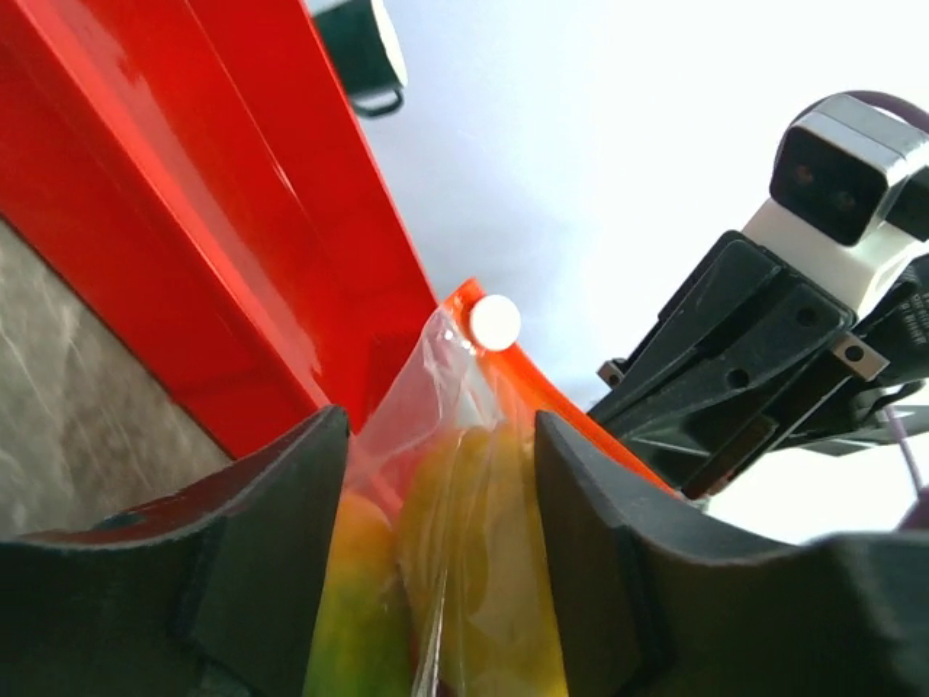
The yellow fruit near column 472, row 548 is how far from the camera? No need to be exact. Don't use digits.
Thirteen centimetres.
